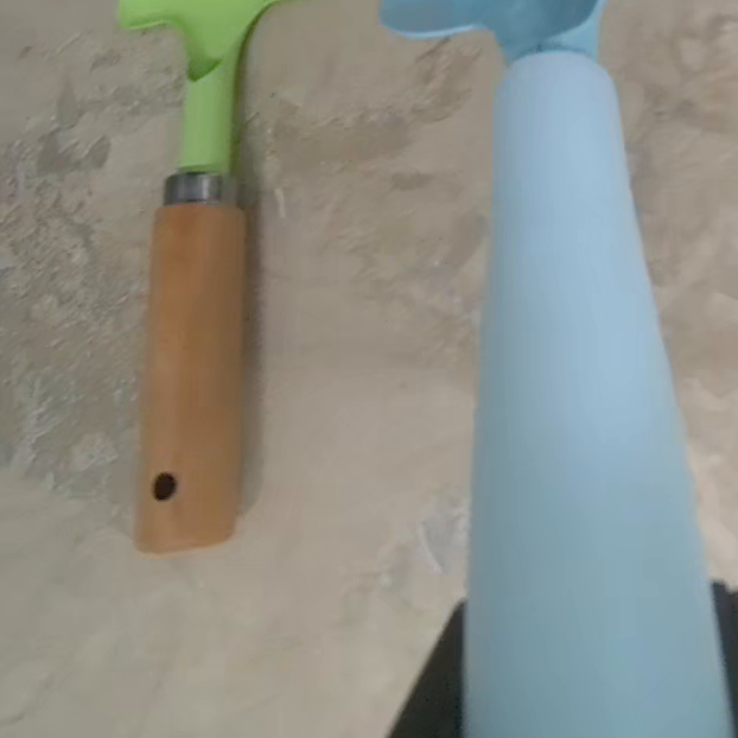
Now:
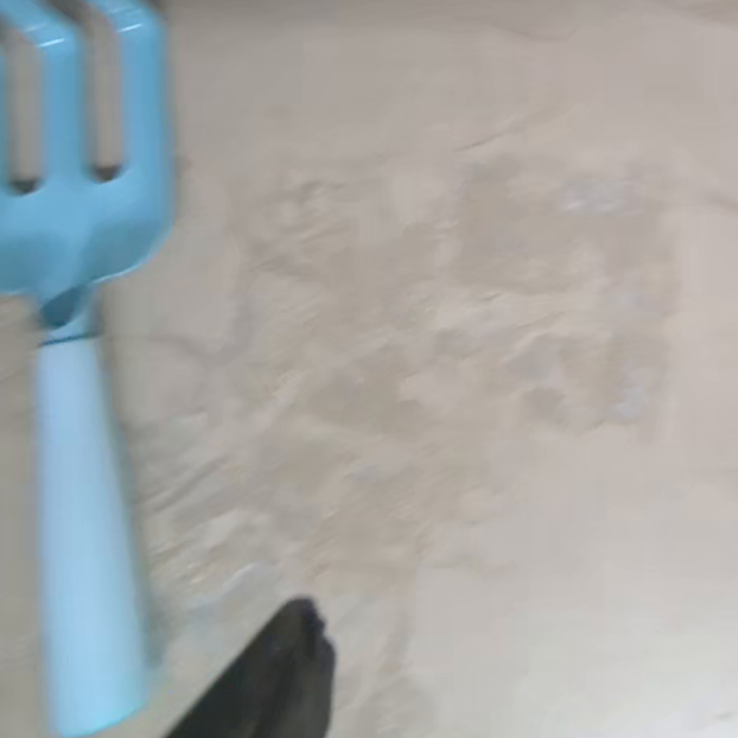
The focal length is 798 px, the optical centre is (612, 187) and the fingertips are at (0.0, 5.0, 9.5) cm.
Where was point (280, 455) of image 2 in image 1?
[690, 340]
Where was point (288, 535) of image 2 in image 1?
[702, 445]
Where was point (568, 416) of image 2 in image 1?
out of view
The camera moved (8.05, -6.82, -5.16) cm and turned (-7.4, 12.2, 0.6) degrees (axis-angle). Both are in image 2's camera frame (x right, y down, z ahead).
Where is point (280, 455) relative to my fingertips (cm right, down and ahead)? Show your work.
Same point in image 1: (690, 340)
Lens distortion: small
With the camera's turn undone = (690, 340) rotated by (7.4, -12.2, -0.6) degrees = (520, 235)
Disparity in x = 520 - 280 = 240 px
Pixels from centre = 520 - 612 = -92 px
Depth = (focal length × move right - pixels from centre × move ahead) / disparity = (798 × 8.05 - (-92) × (-5.16)) / 240 = (6423.9 - 474.72) / 240 = 5949.18 / 240 = 24.8 cm
Right of the camera ≈ -10.3 cm
Down from the camera ≈ 7.8 cm
Offset = (right, down, depth) - fingertips = (-10.3, 7.8, 24.8) - (0.0, 5.0, 9.5) = (-10.3, 2.8, 15.3) cm
Is that point where the fingertips would close? no
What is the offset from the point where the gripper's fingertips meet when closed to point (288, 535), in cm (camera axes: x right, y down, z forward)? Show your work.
Same point in image 1: (702, 445)
Lens distortion: small
With the camera's turn undone = (702, 445) rotated by (7.4, -12.2, -0.6) degrees = (533, 334)
Disparity in x = 533 - 288 = 245 px
Pixels from centre = 533 - 612 = -79 px
Depth = (focal length × move right - pixels from centre × move ahead) / disparity = (798 × 8.05 - (-79) × (-5.16)) / 245 = (6423.9 - 407.64) / 245 = 6016.26 / 245 = 24.6 cm
Right of the camera ≈ -9.9 cm
Down from the camera ≈ 10.0 cm
Offset = (right, down, depth) - fingertips = (-9.9, 10.0, 24.6) - (0.0, 5.0, 9.5) = (-9.9, 5.0, 15.1) cm
Is that point where the fingertips would close? no
